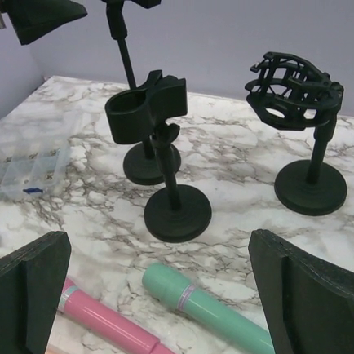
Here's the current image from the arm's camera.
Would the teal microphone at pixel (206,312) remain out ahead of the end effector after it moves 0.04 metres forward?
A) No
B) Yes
B
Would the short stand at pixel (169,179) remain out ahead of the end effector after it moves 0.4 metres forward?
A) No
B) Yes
A
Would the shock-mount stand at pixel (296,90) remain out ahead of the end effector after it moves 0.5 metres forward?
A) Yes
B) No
B
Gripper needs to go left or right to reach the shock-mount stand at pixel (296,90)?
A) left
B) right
B
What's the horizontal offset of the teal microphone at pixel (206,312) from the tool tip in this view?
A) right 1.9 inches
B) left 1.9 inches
A
